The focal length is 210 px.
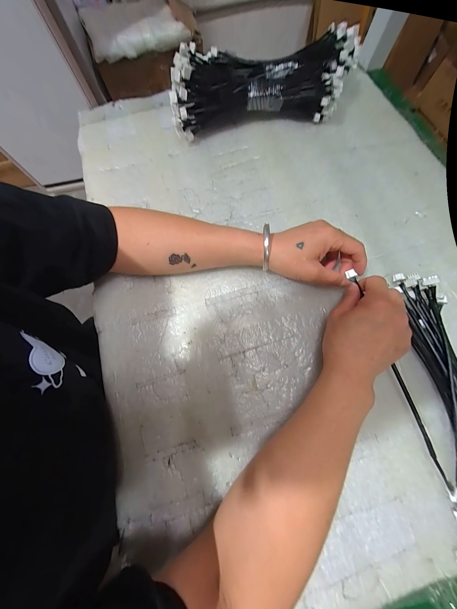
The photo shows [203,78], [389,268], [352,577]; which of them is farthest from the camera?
[203,78]

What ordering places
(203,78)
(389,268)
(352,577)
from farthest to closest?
(203,78), (389,268), (352,577)

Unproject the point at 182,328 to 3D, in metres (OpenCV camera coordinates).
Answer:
(-0.060, 0.031, 0.272)

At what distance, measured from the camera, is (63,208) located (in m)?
0.209

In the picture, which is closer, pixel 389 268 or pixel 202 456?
pixel 202 456

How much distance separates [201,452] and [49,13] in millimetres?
1279

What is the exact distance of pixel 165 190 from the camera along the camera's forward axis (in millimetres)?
329

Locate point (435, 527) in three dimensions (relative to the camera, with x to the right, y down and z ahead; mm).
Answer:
(205, 221, 208)

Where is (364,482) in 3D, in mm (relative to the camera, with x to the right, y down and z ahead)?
(142, 185, 219)

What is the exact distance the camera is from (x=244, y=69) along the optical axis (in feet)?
1.210

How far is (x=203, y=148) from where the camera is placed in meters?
0.355

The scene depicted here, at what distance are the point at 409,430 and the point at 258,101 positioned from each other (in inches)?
20.04

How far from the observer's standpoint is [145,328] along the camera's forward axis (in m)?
0.269

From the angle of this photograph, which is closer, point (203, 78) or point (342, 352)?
point (342, 352)

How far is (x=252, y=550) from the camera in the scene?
159 mm

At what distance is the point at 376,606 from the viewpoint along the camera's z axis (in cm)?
19.3

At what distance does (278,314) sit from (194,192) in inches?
8.97

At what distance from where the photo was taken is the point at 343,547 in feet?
0.671

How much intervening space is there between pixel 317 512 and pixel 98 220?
13.24 inches

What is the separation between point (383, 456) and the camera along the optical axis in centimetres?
22.7

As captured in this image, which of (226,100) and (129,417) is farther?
(226,100)

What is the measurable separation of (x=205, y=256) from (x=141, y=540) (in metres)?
0.305

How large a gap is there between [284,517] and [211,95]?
521mm
